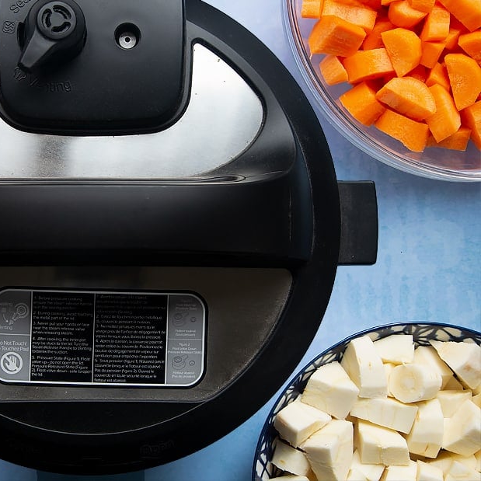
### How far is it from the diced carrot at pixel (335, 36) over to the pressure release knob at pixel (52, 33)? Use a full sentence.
The distance of the diced carrot at pixel (335, 36) from the pressure release knob at pixel (52, 33) is about 25.5 cm.

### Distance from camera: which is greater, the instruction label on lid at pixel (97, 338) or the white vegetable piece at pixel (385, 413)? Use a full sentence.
Comparing how far the instruction label on lid at pixel (97, 338) and the white vegetable piece at pixel (385, 413) are from the camera, the farther is the white vegetable piece.

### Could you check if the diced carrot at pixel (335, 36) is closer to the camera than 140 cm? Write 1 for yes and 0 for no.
1

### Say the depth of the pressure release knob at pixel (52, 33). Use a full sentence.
Seen from the camera, the pressure release knob at pixel (52, 33) lies at a depth of 57.8 cm.

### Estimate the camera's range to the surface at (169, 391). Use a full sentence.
Relative to the camera, the surface at (169, 391) sits at a depth of 62.6 cm.

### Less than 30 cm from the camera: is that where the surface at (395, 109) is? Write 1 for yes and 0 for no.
0

